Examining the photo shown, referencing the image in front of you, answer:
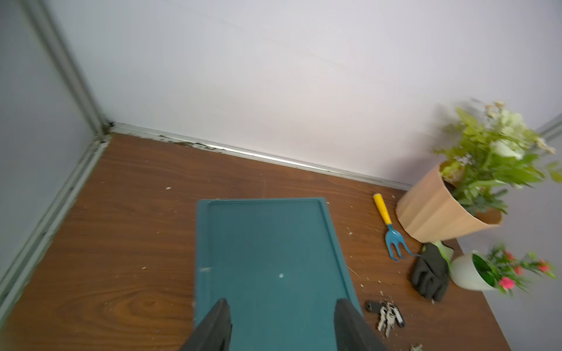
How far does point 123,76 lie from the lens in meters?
0.439

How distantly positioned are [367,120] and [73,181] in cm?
70.6

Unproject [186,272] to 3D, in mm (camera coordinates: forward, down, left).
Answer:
(403, 158, 194)

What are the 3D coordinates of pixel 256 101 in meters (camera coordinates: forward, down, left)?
(0.486, -0.205, 0.062)

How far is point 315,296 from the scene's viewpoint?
23.3 cm

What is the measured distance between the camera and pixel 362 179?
70.2cm

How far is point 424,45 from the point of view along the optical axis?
1.269ft

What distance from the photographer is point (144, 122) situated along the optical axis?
0.533 m

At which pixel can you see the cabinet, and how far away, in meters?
(267, 242), 0.247 meters

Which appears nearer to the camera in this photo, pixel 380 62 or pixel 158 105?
pixel 380 62

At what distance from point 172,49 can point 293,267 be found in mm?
452

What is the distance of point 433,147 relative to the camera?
1.952 ft

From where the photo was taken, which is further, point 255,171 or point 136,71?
point 255,171

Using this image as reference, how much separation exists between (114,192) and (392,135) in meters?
0.722

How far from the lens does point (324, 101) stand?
48.5 centimetres

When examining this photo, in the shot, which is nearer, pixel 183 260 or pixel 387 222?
pixel 183 260

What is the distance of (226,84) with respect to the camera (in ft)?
1.481

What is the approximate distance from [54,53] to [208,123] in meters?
0.288
